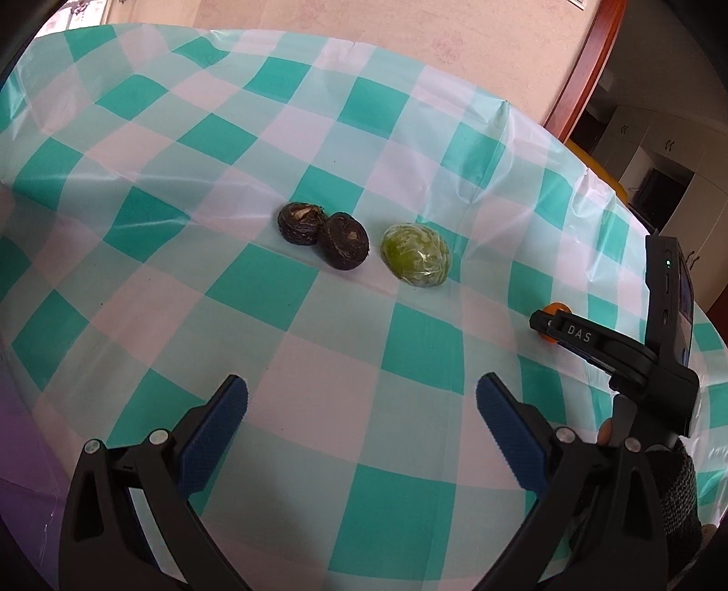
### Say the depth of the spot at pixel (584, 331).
14.0 centimeters

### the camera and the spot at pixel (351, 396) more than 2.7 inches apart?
yep

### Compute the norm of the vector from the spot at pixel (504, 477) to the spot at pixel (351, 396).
10.9 centimeters

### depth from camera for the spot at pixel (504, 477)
12.9 centimeters

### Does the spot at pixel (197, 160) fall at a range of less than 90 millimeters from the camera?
nope

